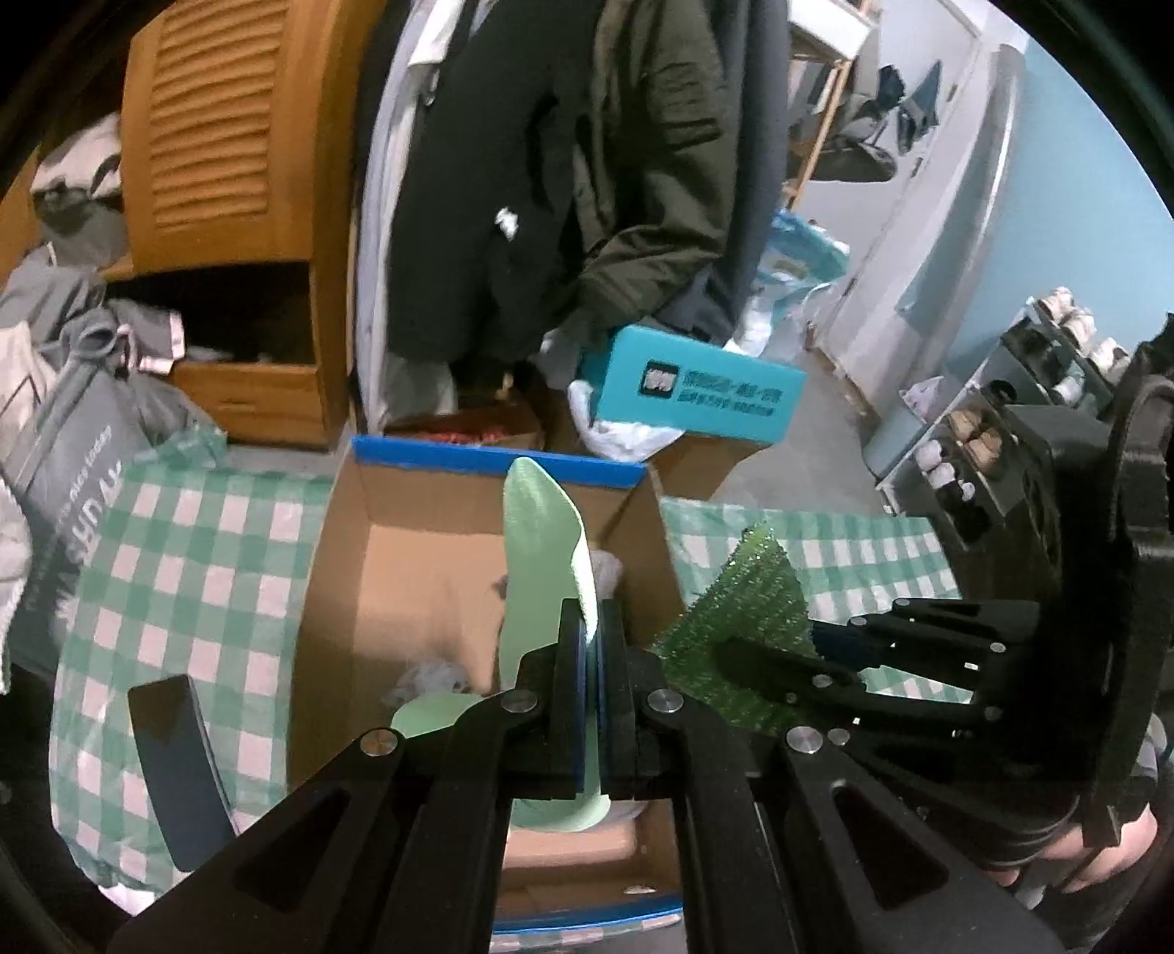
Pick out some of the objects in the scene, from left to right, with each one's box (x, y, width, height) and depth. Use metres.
1. cardboard box: [288, 437, 395, 496]; 0.356 m
2. cardboard box: [384, 396, 160, 54]; 0.817 m
3. black coat: [387, 0, 215, 362]; 0.459 m
4. cardboard box: [526, 376, 241, 124]; 0.760 m
5. crumpled plastic bag: [566, 380, 119, 82]; 0.615 m
6. blue cardboard box: [580, 326, 226, 117]; 0.587 m
7. shoe: [914, 440, 33, 33]; 1.110 m
8. shoe: [925, 462, 33, 29]; 1.043 m

